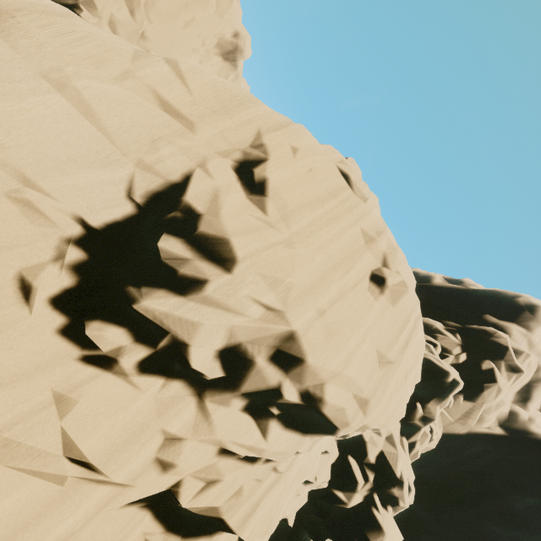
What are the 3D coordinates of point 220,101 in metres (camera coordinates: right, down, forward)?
(-1.43, -4.79, 7.68)

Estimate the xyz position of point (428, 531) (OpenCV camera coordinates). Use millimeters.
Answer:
(14264, 23469, 24344)

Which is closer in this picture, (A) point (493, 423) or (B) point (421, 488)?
(A) point (493, 423)

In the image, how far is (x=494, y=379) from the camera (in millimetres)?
19688

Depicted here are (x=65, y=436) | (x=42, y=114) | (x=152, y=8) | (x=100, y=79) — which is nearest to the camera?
(x=65, y=436)

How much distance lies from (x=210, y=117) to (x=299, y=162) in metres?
3.08

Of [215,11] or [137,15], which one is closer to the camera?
[137,15]

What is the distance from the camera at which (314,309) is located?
23.1 ft

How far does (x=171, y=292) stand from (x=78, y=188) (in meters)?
3.21

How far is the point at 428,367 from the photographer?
14.7 metres

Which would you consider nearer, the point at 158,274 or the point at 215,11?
the point at 158,274

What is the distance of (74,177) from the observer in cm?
609

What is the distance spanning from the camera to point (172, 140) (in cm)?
724

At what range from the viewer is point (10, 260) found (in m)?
5.50

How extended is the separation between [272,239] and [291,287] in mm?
1458

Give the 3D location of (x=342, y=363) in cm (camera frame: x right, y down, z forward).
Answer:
(183, 235, 686)

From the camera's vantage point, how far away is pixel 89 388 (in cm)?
556

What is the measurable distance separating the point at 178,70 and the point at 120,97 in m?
1.66

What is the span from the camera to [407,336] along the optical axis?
968 cm

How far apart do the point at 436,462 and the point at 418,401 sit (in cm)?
1284

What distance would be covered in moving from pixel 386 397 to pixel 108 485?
24.0 feet

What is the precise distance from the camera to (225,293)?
19.6ft

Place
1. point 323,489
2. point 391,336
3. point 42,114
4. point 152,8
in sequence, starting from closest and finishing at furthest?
point 42,114 < point 391,336 < point 323,489 < point 152,8
